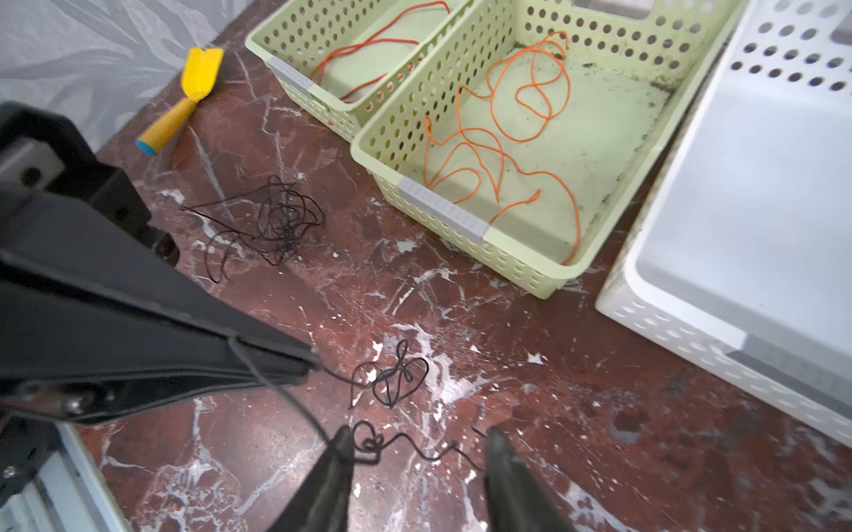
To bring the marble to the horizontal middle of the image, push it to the left.
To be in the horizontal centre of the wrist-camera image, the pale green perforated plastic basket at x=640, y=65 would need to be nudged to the left.
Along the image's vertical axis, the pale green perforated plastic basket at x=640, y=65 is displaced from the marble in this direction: up.
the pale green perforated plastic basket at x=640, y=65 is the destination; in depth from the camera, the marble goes farther
